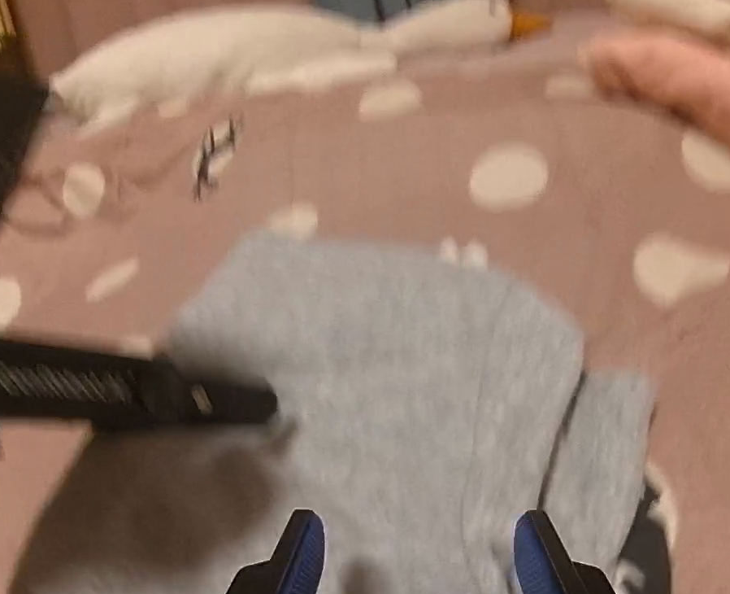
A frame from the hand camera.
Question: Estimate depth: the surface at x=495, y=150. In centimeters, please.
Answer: Approx. 43.9cm.

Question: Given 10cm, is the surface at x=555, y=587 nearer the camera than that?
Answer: Yes.

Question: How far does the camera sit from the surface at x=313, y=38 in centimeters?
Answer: Approx. 72.7cm.

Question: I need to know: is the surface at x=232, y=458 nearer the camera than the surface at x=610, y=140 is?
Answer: Yes.

